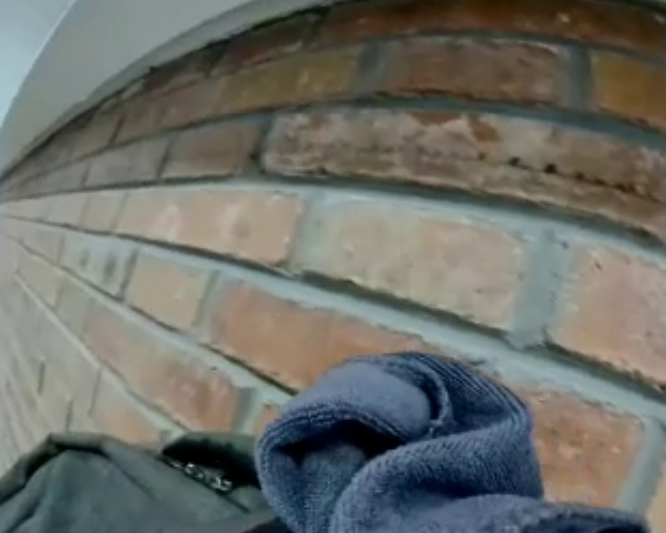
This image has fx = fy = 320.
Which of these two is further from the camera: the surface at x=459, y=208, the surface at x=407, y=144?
the surface at x=407, y=144
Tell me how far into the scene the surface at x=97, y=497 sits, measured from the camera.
The camera is 10.9 centimeters from the surface at x=97, y=497.
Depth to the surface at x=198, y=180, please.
Depth: 25.3 centimeters.
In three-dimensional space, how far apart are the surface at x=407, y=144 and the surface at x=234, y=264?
They're about 12.3 centimeters apart.
